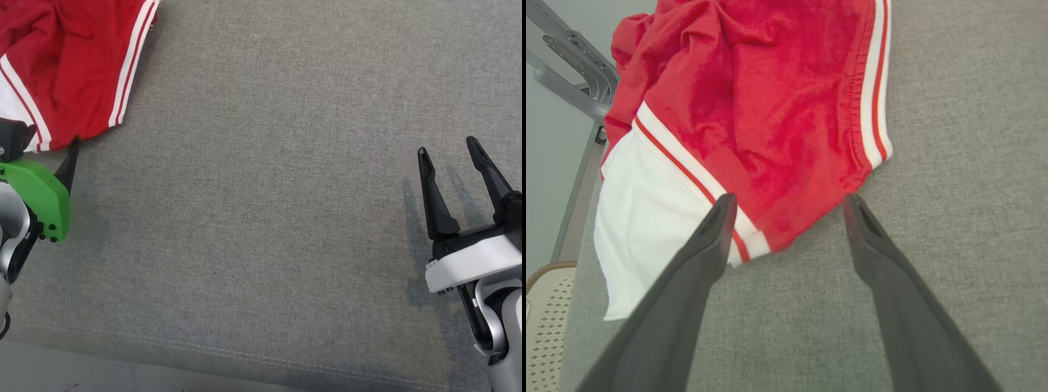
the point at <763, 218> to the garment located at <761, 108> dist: 2.9 in
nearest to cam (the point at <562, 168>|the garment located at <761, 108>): the garment located at <761, 108>
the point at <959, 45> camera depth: 6.4 in
